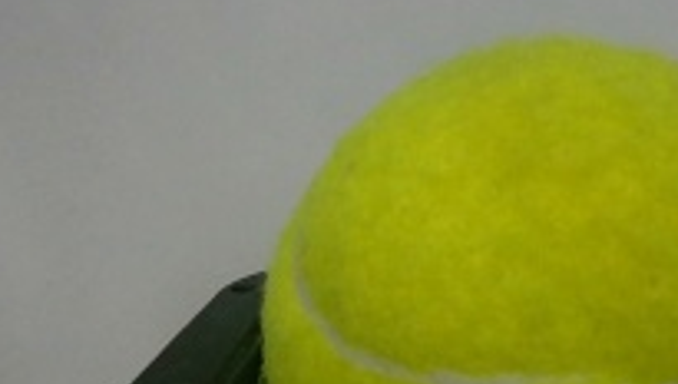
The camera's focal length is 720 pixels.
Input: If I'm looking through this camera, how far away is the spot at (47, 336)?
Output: Roughly 147 mm.
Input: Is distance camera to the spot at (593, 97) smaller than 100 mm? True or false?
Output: True.
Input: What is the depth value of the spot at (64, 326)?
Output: Roughly 147 mm.
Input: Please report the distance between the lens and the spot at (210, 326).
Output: Roughly 84 mm.
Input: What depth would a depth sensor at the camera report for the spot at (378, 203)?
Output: Roughly 63 mm.
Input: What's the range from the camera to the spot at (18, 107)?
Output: Roughly 178 mm.
